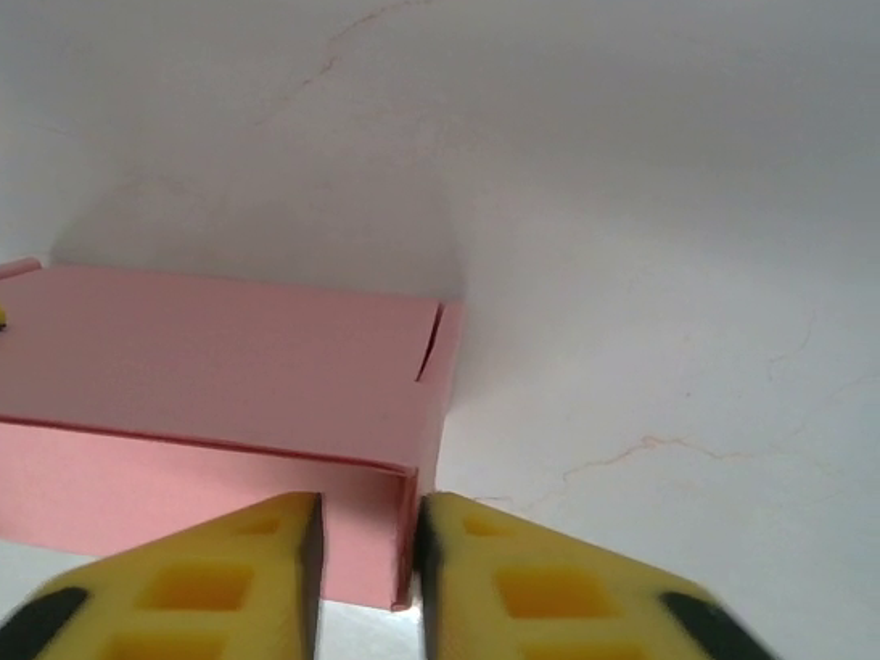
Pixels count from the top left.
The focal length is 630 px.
Relative to the gripper, the paper box at (172, 354) is on the left.
The distance from the camera to the paper box at (172, 354) is 13.7 cm.
